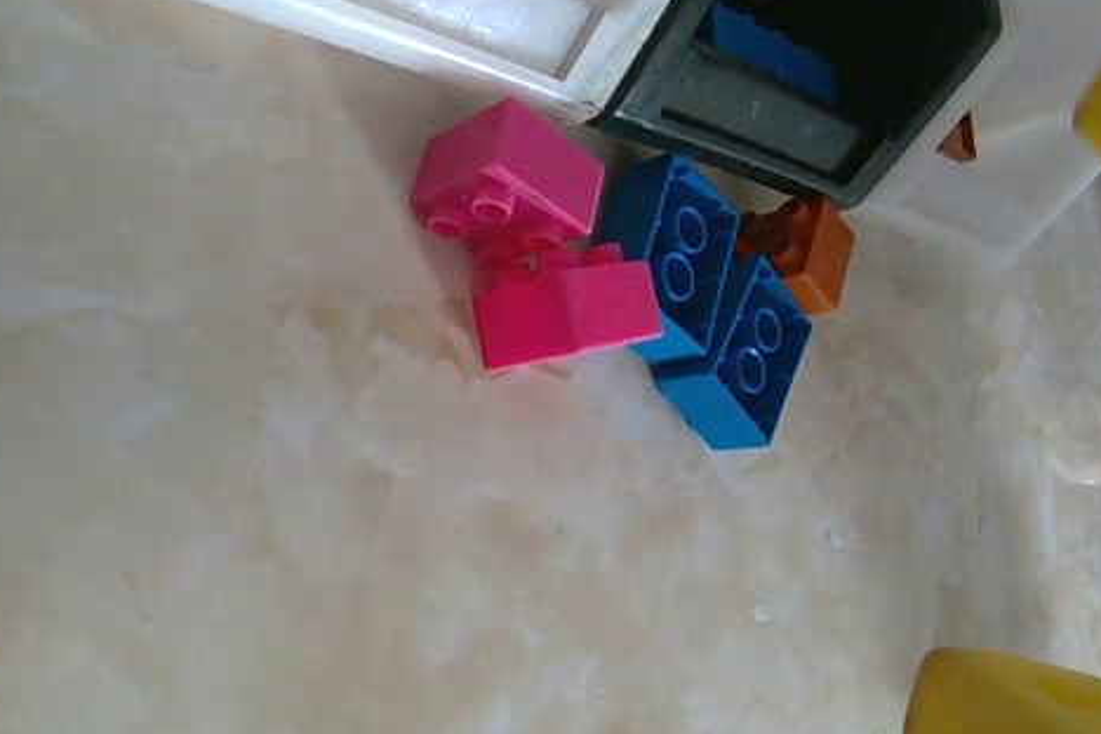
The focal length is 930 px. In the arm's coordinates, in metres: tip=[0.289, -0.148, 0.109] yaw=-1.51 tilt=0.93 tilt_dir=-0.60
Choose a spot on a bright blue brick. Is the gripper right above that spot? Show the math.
Bright blue brick: at (728, 394)
Spot straight below the gripper: (106, 637)
Offset right in the picture ≈ 0.155 m
Offset up in the picture ≈ 0.061 m
Picture right, in the arm's axes = (cos(yaw), sin(yaw)) = (cos(-1.51), sin(-1.51)) = (0.061, -0.998)
Picture up, in the arm's axes = (-sin(yaw), cos(yaw)) = (0.998, 0.061)
Move = offset right · picture right + offset up · picture up = 0.155 · (0.061, -0.998) + 0.061 · (0.998, 0.061) = (0.070, -0.151) m
Target = tip + move = (0.289, -0.148) + (0.070, -0.151) = (0.359, -0.299) m
Distance to move = √(0.070² + (-0.151)²) = 0.166 m
Lined up (within 0.02 m)? 0.166 ≥ 0.02, so no
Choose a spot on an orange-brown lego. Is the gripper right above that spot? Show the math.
Orange-brown lego: at (808, 238)
Spot straight below the gripper: (106, 637)
Offset right in the picture ≈ 0.184 m
Offset up in the picture ≈ 0.109 m
Picture right, in the arm's axes = (cos(yaw), sin(yaw)) = (cos(-1.51), sin(-1.51)) = (0.061, -0.998)
Picture up, in the arm's axes = (-sin(yaw), cos(yaw)) = (0.998, 0.061)
Move = offset right · picture right + offset up · picture up = 0.184 · (0.061, -0.998) + 0.109 · (0.998, 0.061) = (0.120, -0.177) m
Target = tip + move = (0.289, -0.148) + (0.120, -0.177) = (0.409, -0.325) m
Distance to move = √(0.120² + (-0.177)²) = 0.214 m
Lined up (within 0.02 m)? 0.214 ≥ 0.02, so no
